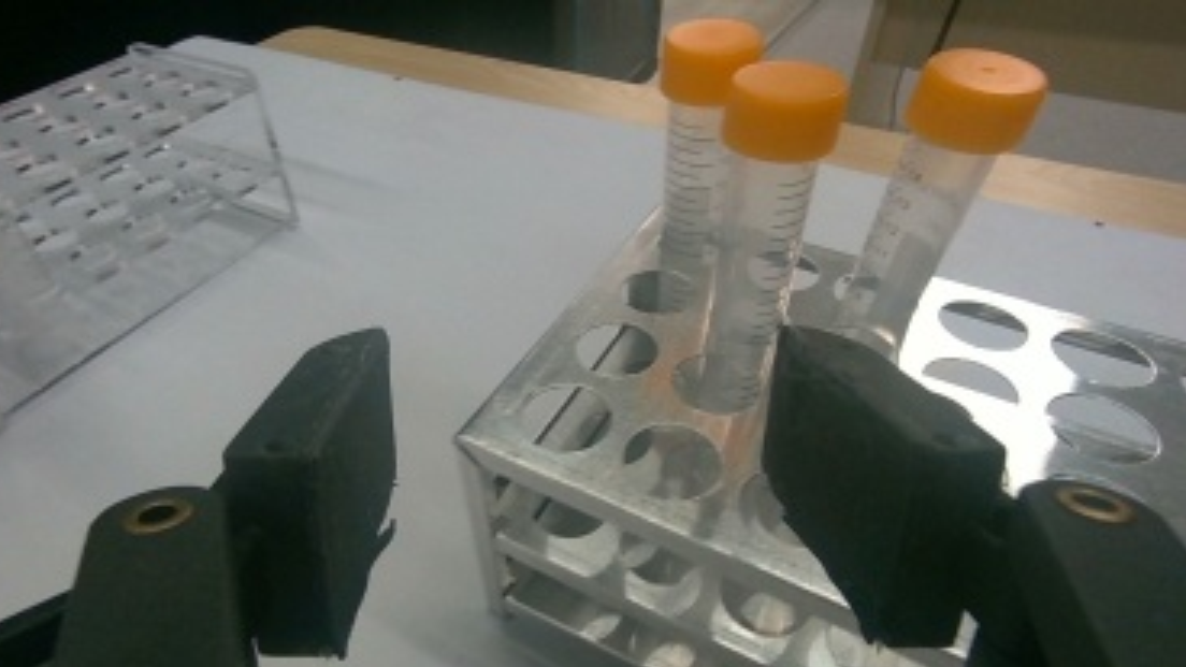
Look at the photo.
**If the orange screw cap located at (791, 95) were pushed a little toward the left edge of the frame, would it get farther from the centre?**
No

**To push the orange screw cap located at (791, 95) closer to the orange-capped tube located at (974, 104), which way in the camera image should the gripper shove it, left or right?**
Right

